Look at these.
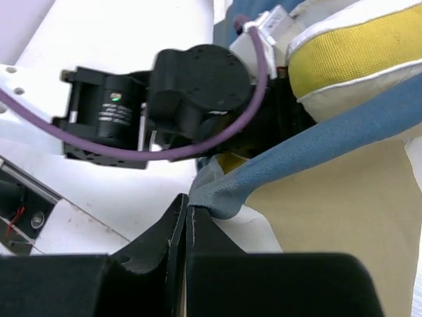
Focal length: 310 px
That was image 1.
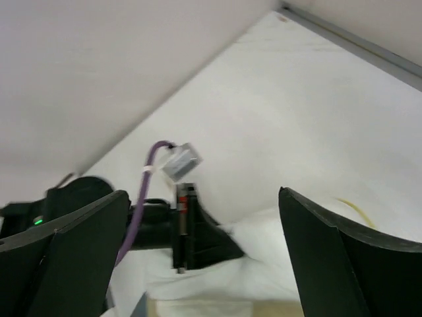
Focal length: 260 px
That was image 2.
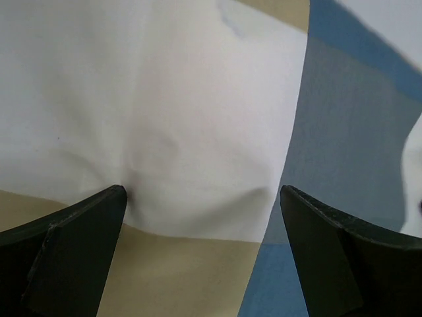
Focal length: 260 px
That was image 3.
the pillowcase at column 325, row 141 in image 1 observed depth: 15.5cm
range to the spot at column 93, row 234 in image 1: 49.0cm
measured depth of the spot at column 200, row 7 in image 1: 57.7cm
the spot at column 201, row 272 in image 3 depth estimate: 16.0cm
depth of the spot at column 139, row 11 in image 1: 63.7cm
